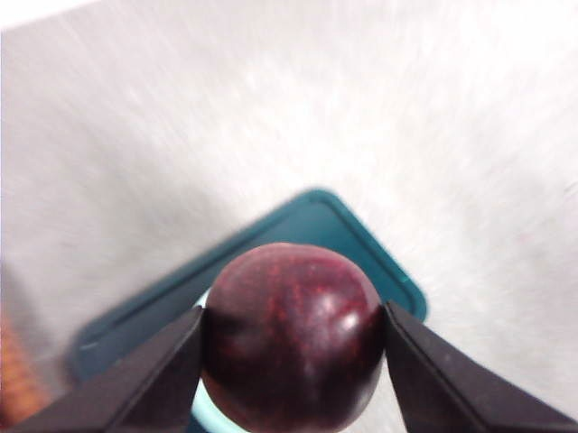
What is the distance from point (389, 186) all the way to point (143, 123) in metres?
0.261

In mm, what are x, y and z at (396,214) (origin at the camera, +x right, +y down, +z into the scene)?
(100, -3, 411)

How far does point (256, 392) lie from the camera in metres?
0.104

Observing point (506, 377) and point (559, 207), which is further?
point (559, 207)

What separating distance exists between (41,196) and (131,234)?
89mm

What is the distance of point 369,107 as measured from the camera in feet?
1.542

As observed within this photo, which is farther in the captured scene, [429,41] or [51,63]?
[429,41]

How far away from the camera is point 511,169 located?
17.97 inches

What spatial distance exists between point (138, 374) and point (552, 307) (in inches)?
16.17

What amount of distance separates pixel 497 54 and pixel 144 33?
0.442 metres

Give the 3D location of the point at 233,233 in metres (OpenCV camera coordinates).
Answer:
(-0.058, 0.015, 0.378)

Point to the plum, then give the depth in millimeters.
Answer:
(292, 336), 103 millimeters

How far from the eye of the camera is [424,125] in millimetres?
468

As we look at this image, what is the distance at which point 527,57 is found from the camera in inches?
21.45

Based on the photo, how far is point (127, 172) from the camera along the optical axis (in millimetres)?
392

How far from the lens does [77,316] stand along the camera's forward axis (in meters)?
0.326

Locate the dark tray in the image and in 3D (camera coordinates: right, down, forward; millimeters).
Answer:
(306, 234), at (10, 16, 386)

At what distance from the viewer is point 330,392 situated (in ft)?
0.335

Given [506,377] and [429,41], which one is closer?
[506,377]
